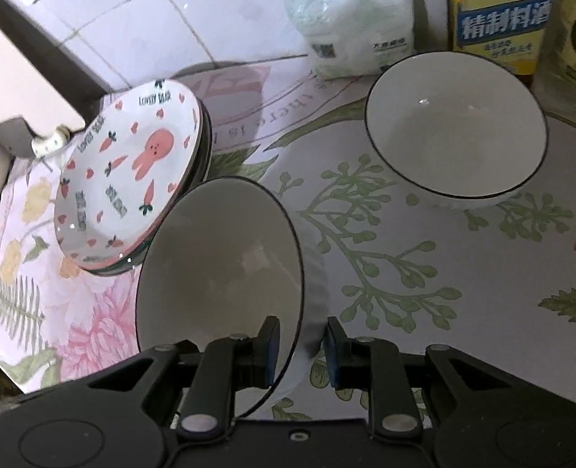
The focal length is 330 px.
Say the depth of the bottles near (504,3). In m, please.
0.149 m

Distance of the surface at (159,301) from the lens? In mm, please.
180 mm

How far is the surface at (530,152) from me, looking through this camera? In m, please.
0.163 m

